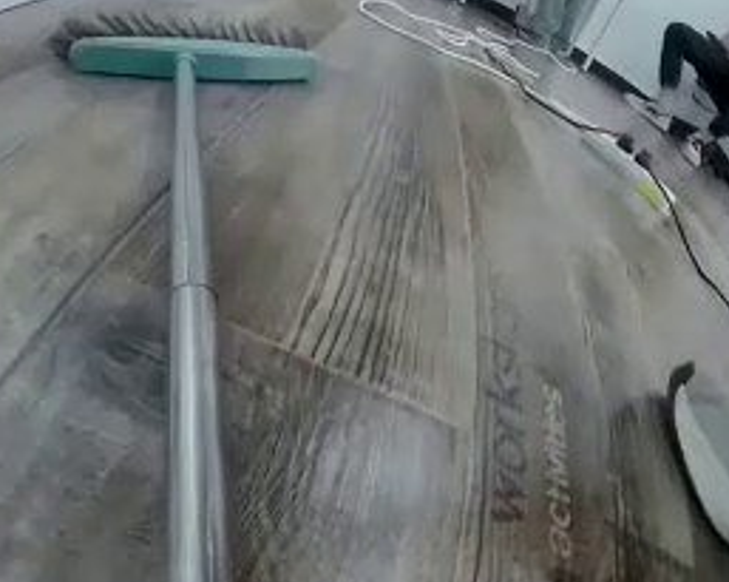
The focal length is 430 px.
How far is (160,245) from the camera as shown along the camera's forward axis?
8.38 inches

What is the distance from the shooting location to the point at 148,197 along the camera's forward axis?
0.237 m

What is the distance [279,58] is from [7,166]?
289 mm

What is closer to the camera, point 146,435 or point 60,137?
point 146,435

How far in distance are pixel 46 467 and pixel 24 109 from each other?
298mm

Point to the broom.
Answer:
(191,245)

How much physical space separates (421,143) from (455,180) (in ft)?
0.202

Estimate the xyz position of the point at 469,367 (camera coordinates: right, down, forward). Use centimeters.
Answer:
(5.9, 4.1, 24.9)

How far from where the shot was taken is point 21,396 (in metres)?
0.126

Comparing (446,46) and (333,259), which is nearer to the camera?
(333,259)

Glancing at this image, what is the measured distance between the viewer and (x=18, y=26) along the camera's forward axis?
0.390m

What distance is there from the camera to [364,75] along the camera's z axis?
1.858 feet

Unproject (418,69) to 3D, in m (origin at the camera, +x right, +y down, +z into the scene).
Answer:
(0.098, -0.342, 0.695)

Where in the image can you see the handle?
[191,387]

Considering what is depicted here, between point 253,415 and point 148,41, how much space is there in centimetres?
37.8

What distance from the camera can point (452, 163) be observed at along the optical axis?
44.9 centimetres

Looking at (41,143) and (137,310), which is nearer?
(137,310)

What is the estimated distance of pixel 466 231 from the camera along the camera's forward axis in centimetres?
35.7

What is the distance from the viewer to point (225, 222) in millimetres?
246
